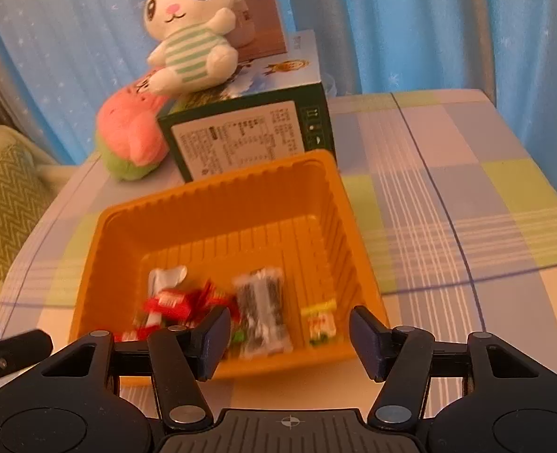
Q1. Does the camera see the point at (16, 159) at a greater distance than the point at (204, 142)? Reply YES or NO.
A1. YES

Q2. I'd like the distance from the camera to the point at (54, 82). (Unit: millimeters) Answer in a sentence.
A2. The range from the camera to the point at (54, 82) is 971 millimetres.

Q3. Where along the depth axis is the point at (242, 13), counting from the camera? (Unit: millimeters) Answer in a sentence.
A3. The camera's distance to the point at (242, 13) comes out to 413 millimetres.

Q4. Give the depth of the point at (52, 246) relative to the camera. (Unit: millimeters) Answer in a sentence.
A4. From the lens, the point at (52, 246) is about 482 millimetres away.

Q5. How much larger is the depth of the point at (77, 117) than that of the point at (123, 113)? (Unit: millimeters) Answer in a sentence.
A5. Seen from the camera, the point at (77, 117) lies further off than the point at (123, 113) by about 595 millimetres.

